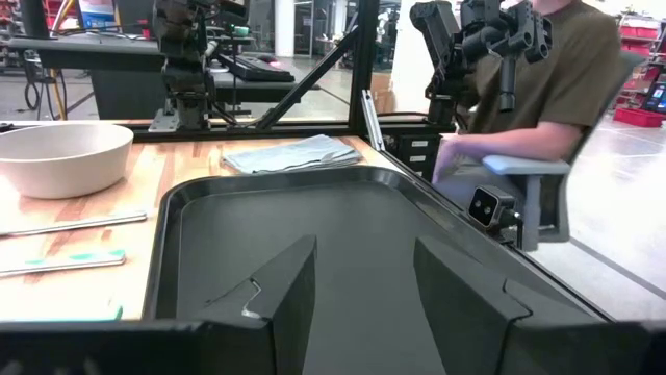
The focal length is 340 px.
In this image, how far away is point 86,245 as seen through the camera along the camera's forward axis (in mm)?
352

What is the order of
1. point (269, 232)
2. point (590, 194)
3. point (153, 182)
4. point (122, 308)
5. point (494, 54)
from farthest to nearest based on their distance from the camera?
point (590, 194) → point (494, 54) → point (153, 182) → point (269, 232) → point (122, 308)

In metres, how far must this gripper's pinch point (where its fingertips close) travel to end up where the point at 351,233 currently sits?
0.317

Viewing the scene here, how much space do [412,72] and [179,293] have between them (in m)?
3.706

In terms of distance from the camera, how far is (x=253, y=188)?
0.504 m

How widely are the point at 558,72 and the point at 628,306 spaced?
137.7cm

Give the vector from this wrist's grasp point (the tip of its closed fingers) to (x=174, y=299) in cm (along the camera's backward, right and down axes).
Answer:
(-18.5, -15.2, 7.6)

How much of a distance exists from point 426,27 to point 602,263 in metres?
1.693

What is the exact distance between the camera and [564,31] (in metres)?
0.699

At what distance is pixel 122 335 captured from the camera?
0.034 metres

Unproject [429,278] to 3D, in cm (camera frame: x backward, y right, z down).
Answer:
(-9.2, 2.5, 2.4)

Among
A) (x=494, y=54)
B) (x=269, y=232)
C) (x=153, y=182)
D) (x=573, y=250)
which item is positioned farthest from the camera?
(x=573, y=250)

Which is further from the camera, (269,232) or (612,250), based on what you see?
(612,250)

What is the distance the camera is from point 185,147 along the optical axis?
637mm

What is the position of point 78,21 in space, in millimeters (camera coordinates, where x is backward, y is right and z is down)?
(-1066, -823, -542)

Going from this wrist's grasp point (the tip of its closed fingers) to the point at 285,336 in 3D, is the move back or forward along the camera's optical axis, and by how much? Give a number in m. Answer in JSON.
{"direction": "back", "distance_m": 0.044}

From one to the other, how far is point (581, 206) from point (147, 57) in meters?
2.701

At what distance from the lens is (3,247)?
0.341m

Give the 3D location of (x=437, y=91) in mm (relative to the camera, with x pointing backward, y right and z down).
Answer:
(-853, 258, -253)

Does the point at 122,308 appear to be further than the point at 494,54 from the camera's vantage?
No

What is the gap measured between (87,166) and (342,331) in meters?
0.385

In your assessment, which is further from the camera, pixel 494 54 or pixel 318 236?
pixel 494 54

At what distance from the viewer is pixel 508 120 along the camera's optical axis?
2.681 feet

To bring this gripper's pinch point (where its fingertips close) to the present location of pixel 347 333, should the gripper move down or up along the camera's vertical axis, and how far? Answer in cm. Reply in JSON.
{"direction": "down", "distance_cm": 10.2}

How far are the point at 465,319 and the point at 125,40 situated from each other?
1.204 metres

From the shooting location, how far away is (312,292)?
94 mm

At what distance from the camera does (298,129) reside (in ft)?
2.430
